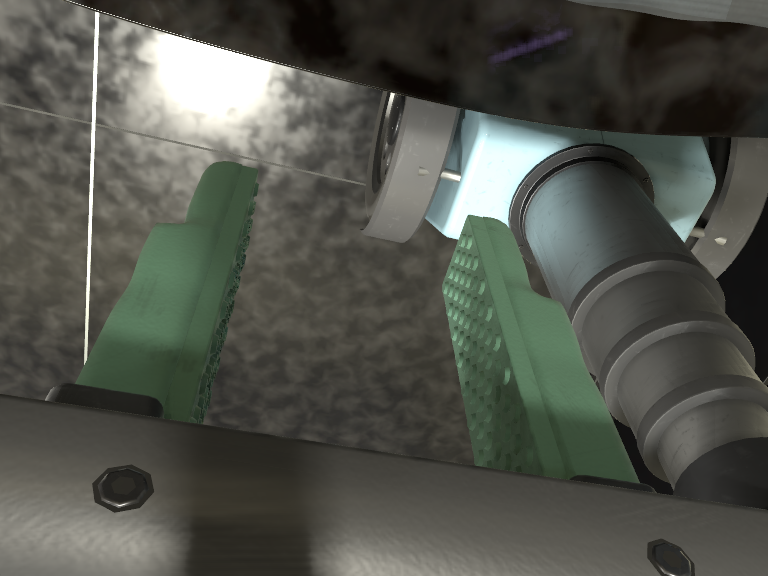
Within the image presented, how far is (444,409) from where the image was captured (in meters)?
1.652

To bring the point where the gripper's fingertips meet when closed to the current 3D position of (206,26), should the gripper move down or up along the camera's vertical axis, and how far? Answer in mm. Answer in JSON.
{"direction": "up", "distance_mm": 146}

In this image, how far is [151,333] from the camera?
9.2 centimetres

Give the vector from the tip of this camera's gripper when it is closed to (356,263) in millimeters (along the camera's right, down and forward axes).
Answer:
(-50, -37, 1260)

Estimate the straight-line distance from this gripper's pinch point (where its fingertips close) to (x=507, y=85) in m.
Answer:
0.329

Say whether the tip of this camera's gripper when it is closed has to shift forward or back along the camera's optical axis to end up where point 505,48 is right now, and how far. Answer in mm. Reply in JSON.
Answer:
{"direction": "forward", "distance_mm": 281}

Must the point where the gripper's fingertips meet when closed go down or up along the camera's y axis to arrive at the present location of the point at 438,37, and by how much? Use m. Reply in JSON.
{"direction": "up", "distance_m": 0.143}

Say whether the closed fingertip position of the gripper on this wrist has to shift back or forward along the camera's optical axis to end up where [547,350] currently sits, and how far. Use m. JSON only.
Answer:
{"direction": "back", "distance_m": 0.039}

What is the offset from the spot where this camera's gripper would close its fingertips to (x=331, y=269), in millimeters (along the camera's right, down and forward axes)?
(-102, -25, 1266)

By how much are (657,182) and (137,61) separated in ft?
2.812

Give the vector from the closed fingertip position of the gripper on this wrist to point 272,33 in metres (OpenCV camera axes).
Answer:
(-0.062, -0.143, 0.271)

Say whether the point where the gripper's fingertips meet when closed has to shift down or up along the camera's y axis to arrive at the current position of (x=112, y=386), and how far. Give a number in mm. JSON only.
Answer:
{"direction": "down", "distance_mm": 25}

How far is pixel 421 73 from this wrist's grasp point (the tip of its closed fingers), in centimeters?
31.5

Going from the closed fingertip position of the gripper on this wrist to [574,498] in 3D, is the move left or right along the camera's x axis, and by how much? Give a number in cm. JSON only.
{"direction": "right", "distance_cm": 2.5}

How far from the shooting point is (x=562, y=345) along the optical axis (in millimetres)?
115

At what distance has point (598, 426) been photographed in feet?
0.327

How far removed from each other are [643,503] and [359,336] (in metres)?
1.452

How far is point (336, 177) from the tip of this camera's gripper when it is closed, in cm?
117.1

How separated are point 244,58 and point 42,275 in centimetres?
62.6

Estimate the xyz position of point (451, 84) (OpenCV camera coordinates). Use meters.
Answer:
(0.044, -0.131, 0.445)
